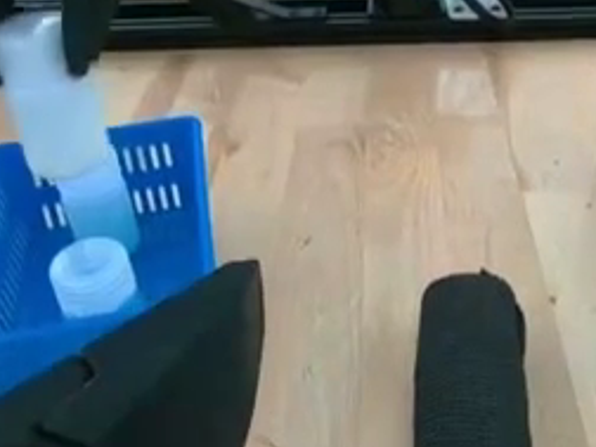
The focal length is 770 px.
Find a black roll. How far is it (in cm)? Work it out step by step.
Position in the image: (469, 353)
Endpoints: (417, 392), (526, 392)
Apparent size = 526 - 417 = 109 px
True size ≈ 4.3 cm
Distance from the camera = focal length × true size / apparent size = 770 × 4.3 / 109 = 30.4 cm
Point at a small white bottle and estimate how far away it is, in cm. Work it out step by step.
Position in the image: (55, 102)
Endpoints: (25, 150), (104, 124)
Apparent size = √((104 - 25)² + (150 - 124)²) = 83 px
True size ≈ 3.2 cm
Distance from the camera = focal length × true size / apparent size = 770 × 3.2 / 83 = 29.7 cm
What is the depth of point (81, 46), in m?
0.288
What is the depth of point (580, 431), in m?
0.315
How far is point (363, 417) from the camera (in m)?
0.324
